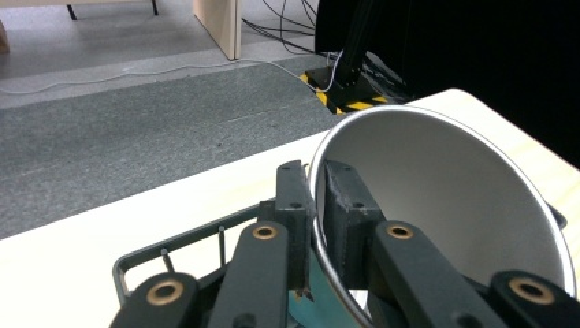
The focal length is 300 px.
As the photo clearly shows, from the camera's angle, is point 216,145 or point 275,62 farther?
point 275,62

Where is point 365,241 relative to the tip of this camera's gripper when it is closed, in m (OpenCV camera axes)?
(0.010, 0.013, -0.035)

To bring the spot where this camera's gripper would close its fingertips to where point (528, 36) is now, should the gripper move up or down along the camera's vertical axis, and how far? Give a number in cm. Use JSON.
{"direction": "up", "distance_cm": 38.1}

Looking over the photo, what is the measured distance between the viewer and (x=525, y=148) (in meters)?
0.39

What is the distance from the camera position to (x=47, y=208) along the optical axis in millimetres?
896

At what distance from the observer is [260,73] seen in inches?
59.52

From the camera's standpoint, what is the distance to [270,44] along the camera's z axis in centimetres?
171.0

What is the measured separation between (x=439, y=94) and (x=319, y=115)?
0.93m

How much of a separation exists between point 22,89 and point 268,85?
1.02 meters

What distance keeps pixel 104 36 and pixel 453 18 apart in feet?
5.31

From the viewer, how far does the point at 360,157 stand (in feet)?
0.54

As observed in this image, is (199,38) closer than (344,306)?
No

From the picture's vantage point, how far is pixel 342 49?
1.40 metres

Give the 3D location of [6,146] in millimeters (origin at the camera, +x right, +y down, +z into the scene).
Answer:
(-973, -60, 1010)

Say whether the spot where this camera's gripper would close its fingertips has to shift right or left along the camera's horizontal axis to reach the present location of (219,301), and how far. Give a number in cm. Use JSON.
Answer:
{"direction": "left", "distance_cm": 2.2}

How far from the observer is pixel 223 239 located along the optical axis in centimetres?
15.6

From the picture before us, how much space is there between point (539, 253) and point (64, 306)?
10.43 inches

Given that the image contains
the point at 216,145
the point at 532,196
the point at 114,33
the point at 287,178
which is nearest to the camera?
the point at 287,178

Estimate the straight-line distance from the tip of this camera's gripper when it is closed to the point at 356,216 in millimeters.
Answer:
38

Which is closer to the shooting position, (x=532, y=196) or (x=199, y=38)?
(x=532, y=196)

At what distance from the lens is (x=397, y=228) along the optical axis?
7.0cm

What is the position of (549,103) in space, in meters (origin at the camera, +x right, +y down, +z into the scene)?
(0.763, -0.180, 0.867)

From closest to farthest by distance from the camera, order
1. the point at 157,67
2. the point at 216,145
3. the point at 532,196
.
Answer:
the point at 532,196, the point at 216,145, the point at 157,67

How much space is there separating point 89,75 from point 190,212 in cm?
139.7

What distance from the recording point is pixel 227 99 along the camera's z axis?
1344mm

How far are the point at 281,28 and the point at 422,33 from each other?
97.9cm

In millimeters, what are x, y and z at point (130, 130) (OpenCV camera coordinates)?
(-616, -131, 1141)
